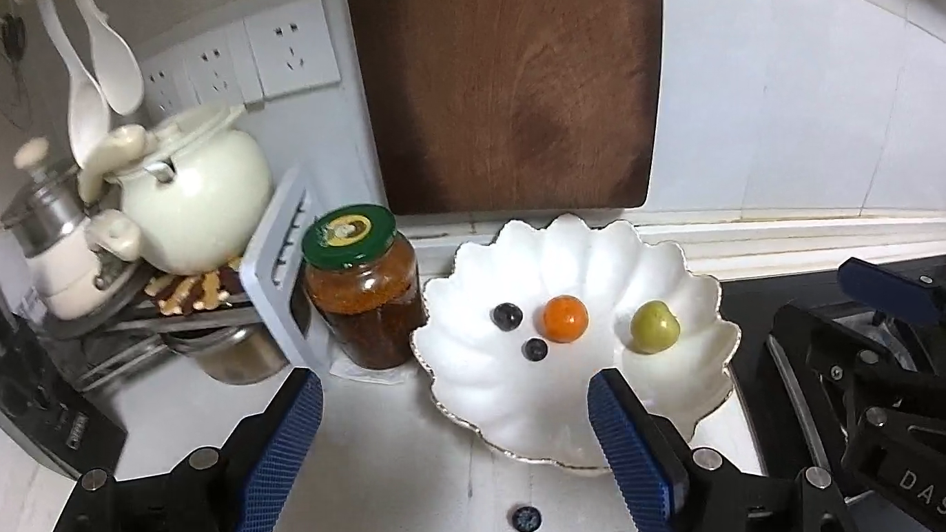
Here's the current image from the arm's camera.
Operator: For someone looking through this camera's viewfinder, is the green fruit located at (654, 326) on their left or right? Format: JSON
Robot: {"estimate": "right"}
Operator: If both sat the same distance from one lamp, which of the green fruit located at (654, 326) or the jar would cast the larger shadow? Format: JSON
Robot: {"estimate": "the jar"}
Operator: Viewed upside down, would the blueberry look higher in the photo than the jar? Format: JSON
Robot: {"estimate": "yes"}
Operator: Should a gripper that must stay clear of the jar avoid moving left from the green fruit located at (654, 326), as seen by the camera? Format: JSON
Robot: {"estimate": "yes"}
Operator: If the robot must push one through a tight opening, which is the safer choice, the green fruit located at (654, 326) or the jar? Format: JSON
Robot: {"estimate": "the green fruit"}
